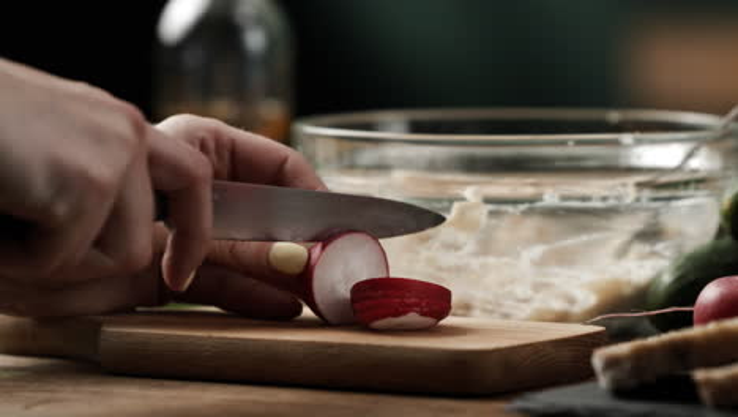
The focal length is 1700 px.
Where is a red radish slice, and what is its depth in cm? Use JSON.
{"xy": [399, 304], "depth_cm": 70.3}
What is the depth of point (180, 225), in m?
0.657
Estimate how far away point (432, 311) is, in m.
0.711
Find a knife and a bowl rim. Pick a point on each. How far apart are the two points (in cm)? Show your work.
Knife: pixel (305, 215), depth ≈ 74.3 cm
Bowl rim: pixel (511, 114), depth ≈ 102.8 cm
Offset across the image ≈ 12.9 cm
Depth offset = 102.8 − 74.3 = 28.5 cm
Straight-line distance = √(offset across the image² + depth offset²) = √(12.9² + 28.5²) = 31.3 cm
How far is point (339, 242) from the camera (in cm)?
74.8
